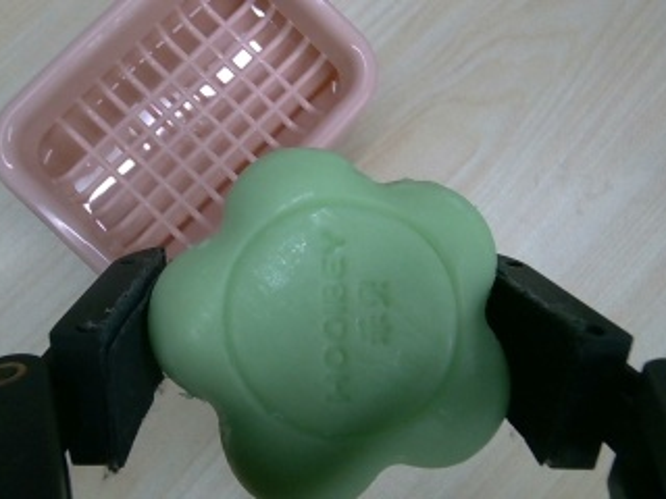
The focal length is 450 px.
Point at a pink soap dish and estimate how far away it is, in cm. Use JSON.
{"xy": [177, 115], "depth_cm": 17.4}
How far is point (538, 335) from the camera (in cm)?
7.4
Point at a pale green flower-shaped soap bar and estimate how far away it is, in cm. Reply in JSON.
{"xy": [329, 321], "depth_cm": 7.4}
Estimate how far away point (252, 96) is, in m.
0.177
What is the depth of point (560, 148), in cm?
19.8
